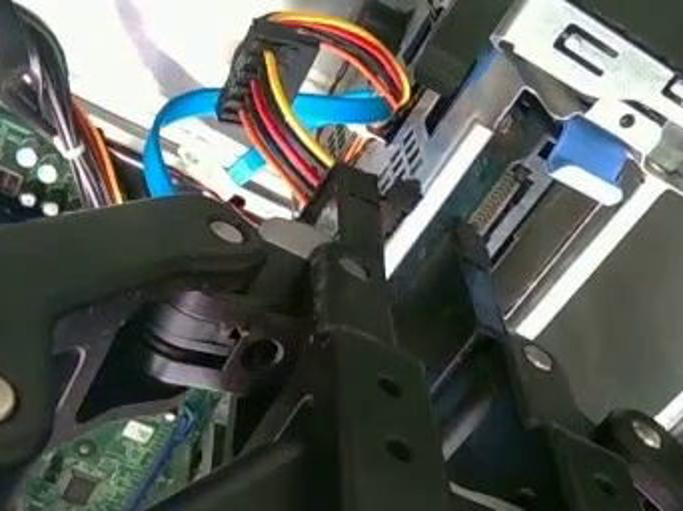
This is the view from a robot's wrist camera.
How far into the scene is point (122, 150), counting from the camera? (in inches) 10.9 inches
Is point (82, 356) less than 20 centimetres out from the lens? yes
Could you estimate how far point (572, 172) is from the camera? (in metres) 0.167 metres
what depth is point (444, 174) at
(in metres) 0.184 metres
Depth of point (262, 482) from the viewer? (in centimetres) 7.7 centimetres
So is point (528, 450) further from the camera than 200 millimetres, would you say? no
